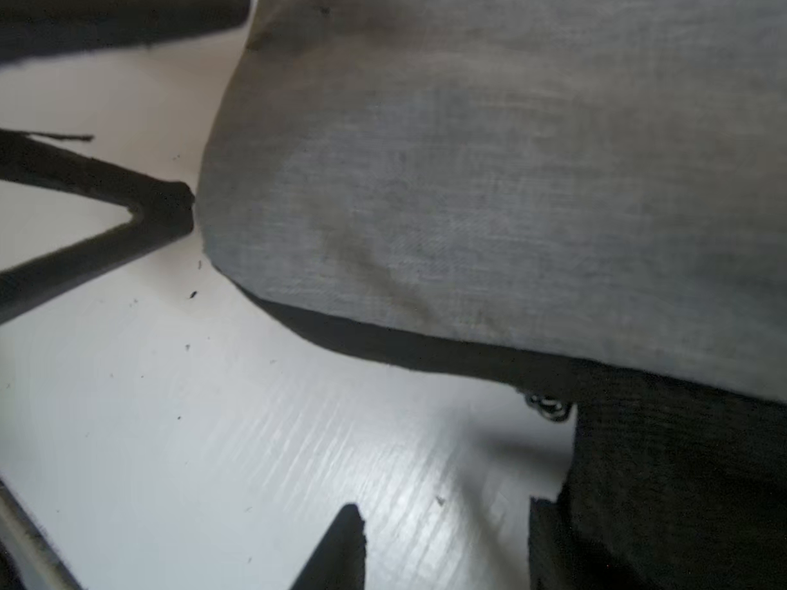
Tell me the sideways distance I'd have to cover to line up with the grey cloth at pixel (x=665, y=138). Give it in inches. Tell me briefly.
About 1.8 inches right.

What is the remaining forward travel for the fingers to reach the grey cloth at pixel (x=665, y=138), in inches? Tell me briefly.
Estimated 1.0 inches.

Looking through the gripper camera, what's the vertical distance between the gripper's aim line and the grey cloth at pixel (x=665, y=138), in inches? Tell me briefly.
Approximately 2.9 inches up.

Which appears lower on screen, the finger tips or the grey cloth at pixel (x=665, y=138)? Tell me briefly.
In the camera image, the finger tips appear lower than the grey cloth at pixel (x=665, y=138).

